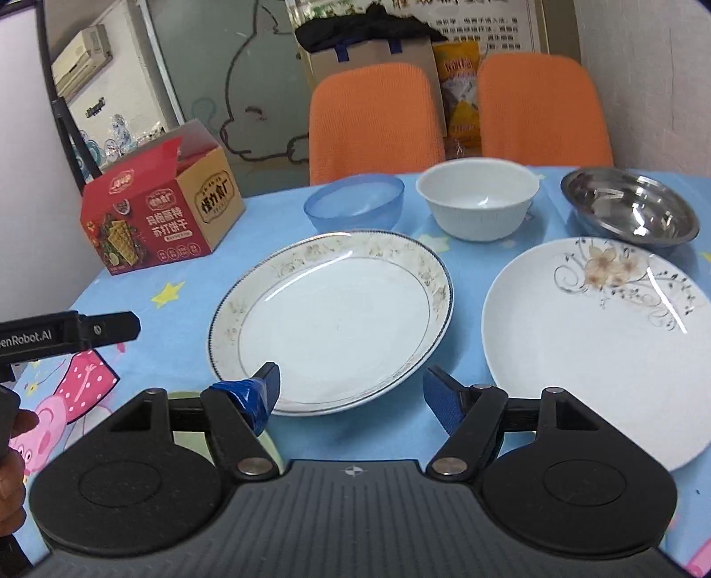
Need to know the nearer one: the steel bowl located at (631, 207) or the flower-painted white plate located at (591, 347).
the flower-painted white plate
Does the gold-rimmed plate located at (333, 320) sit beyond the 10 cm mark from the camera? Yes or no?
yes
Need the camera-distance difference: the white bowl located at (478, 198) minus pixel (577, 193). Roughly is fine.
about 7 cm
